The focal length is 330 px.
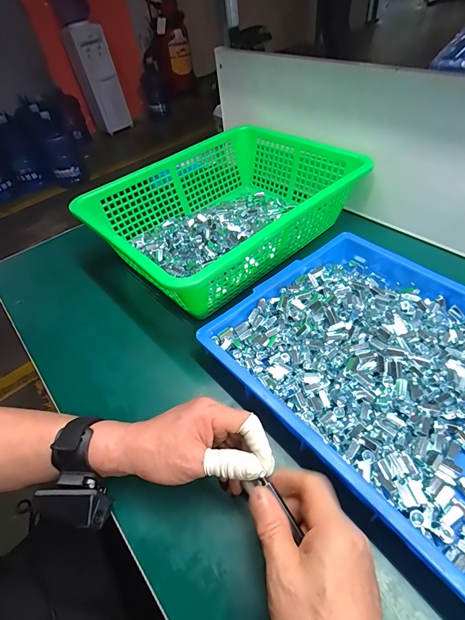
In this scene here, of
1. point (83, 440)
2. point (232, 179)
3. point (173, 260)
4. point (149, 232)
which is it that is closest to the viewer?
point (83, 440)

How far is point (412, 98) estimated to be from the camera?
44.9 centimetres

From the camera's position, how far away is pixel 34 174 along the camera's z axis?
7.894 ft

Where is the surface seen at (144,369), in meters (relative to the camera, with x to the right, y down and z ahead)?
(-0.115, 0.077, 0.432)

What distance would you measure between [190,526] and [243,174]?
0.629 meters

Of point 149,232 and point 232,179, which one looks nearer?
point 149,232

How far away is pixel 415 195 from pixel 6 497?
4.384 ft

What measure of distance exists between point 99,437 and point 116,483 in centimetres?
5.7

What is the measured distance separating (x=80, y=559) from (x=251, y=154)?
0.716 m

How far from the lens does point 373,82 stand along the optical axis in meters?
0.460

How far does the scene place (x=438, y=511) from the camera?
28.1cm

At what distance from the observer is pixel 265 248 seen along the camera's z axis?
46.0cm

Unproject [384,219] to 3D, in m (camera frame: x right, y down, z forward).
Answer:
(0.265, -0.158, 0.579)

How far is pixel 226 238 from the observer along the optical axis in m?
0.494

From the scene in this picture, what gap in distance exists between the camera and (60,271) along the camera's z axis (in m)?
0.589

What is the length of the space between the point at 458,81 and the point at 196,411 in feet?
1.659

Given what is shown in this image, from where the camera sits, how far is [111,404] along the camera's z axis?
411mm

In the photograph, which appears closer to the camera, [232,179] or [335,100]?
[335,100]

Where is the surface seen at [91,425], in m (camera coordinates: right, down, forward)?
(-0.134, 0.110, 0.315)

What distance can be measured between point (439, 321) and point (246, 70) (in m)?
0.564

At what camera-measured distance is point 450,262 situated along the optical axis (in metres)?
0.533

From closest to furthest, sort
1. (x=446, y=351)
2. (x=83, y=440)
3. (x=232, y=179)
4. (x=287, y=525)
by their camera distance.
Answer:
(x=287, y=525), (x=83, y=440), (x=446, y=351), (x=232, y=179)

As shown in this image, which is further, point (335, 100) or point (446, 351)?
point (335, 100)
